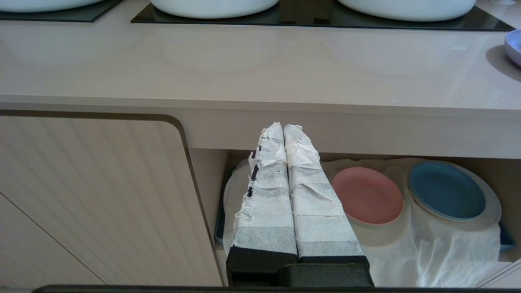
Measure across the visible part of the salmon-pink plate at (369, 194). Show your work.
Actual span ≈ 18.2 cm
Edges: (355, 167), (384, 223)
Span in pixels = √((384 - 355)² + (223 - 167)²) = 63 px
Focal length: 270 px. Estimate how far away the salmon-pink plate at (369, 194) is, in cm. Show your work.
Distance from the camera = focal length × actual span / span in pixels = 270 × 18.2 / 63 = 78.0 cm
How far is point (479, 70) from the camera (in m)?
0.423
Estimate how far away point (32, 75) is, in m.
0.406
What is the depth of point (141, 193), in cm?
50.6
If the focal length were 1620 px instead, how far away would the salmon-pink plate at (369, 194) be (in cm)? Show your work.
Distance from the camera = focal length × actual span / span in pixels = 1620 × 18.2 / 63 = 468.0 cm
